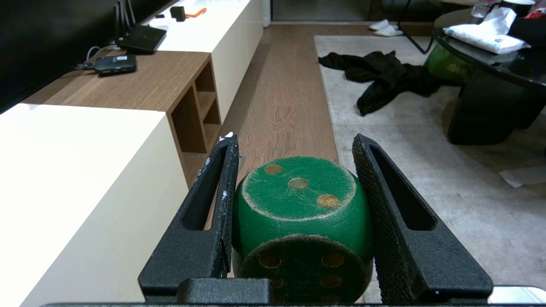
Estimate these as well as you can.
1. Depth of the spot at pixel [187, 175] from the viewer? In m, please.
I'd say 0.881 metres.
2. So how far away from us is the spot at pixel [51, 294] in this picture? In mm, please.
Approximately 366 millimetres.
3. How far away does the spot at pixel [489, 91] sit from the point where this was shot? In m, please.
That's 1.001 metres.
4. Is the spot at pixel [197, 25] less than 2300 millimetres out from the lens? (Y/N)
Y
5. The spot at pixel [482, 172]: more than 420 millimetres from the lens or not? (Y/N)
Y
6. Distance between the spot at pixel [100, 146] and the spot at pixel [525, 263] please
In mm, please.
About 1117 millimetres apart.
